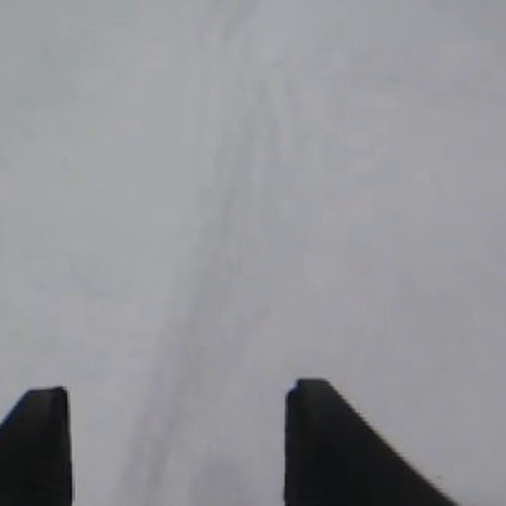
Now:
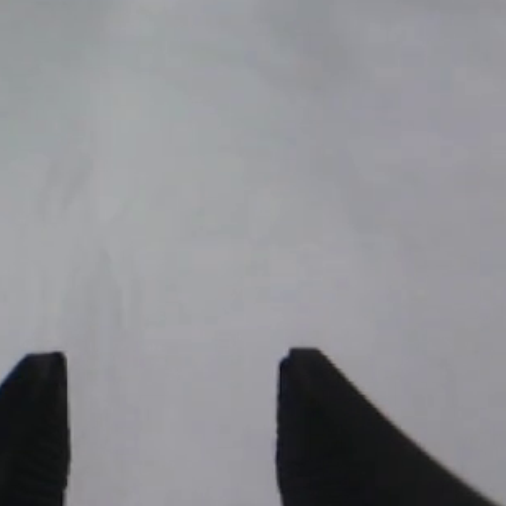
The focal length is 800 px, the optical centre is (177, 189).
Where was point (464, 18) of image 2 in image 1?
out of view
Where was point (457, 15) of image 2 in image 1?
out of view
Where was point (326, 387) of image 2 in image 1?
on the gripper
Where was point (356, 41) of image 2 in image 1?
out of view
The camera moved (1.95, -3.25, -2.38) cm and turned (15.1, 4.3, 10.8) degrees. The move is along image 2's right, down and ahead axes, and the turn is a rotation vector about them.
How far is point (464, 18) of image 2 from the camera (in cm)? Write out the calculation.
Match in image 1: out of view, so can't triangulate
Estimated depth: about 48.0 cm
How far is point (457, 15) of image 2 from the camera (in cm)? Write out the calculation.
Match in image 1: out of view, so can't triangulate
Estimated depth: about 48.1 cm
